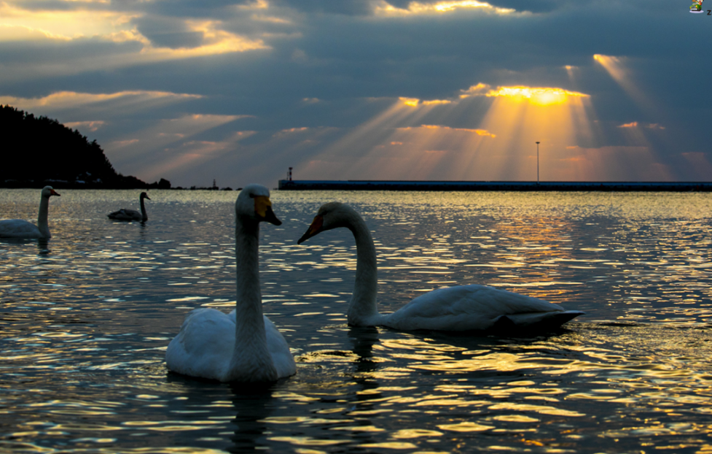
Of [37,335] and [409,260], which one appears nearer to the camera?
[37,335]

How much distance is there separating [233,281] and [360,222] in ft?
18.8

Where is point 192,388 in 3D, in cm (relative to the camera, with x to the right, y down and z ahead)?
(-159, 157, 765)

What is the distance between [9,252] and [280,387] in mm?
17675

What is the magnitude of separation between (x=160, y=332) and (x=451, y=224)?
31220mm

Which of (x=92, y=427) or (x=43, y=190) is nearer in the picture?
(x=92, y=427)

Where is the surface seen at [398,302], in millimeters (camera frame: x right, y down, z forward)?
(744, 1327, 13782)

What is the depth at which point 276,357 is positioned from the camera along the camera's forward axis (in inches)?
311

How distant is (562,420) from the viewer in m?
6.51

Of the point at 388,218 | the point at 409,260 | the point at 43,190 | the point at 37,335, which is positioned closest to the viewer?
the point at 37,335

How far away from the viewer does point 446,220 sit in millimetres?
46430

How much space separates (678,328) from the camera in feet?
35.1

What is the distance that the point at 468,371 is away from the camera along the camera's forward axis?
27.5ft

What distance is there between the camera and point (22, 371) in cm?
830

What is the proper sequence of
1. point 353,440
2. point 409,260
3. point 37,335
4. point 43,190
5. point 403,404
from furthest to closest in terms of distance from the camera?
point 43,190 > point 409,260 > point 37,335 > point 403,404 > point 353,440

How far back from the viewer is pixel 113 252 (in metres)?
22.9

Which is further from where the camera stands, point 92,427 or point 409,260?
point 409,260

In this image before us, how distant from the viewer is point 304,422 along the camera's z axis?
6464 mm

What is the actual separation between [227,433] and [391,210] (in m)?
60.4

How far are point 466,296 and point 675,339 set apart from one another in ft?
8.84

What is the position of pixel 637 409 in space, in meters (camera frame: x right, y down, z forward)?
(2.45, 1.58, 6.79)

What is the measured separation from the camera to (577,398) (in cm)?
716

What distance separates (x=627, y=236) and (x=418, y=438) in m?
27.2
